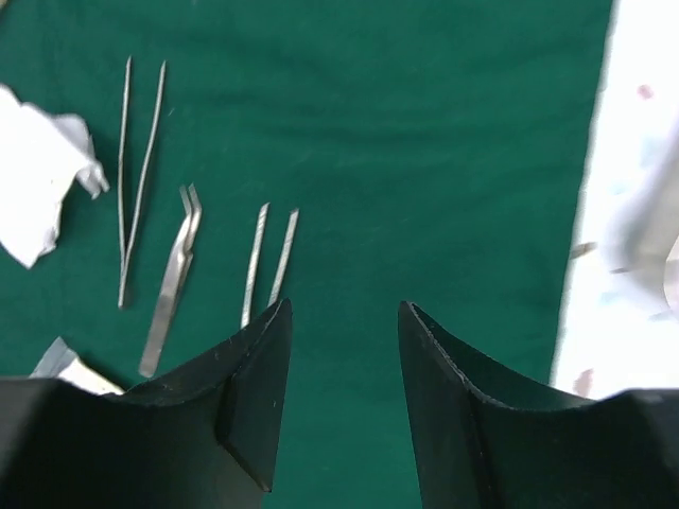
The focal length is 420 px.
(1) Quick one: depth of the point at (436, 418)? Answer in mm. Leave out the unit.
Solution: 89
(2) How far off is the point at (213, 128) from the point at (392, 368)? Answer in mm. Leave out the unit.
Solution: 167
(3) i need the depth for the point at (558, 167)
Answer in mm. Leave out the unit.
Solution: 216
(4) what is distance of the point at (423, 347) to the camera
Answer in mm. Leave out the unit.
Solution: 102
